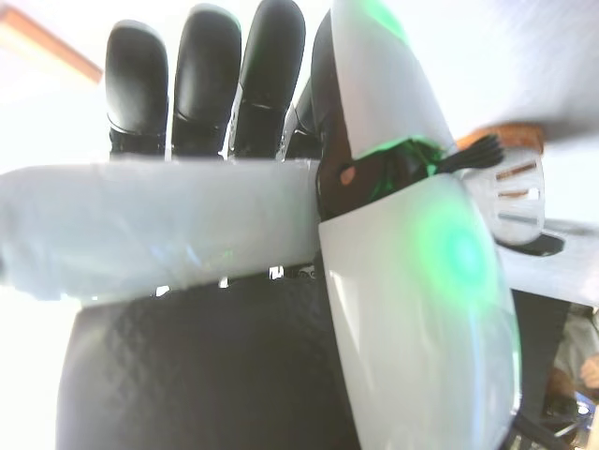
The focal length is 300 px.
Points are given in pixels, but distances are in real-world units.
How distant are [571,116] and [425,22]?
0.084 meters

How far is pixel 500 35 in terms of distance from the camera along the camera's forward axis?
0.104 metres

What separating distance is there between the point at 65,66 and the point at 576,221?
399mm

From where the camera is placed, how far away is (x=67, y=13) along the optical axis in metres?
0.162

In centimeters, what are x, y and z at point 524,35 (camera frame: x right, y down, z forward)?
(8.1, -7.4, 10.1)

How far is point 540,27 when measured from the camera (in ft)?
0.316

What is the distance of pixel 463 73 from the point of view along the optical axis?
0.127 metres

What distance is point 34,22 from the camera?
6.83 inches

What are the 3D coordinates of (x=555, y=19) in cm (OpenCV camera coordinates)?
(8.5, -7.4, 9.2)

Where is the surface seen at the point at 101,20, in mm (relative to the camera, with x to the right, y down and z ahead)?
(-115, -127, 162)

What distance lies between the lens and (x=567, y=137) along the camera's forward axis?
0.143m

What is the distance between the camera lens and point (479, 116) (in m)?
0.150

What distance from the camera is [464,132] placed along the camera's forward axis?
0.547 ft

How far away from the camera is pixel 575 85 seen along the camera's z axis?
0.373 feet

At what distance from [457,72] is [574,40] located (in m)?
0.042
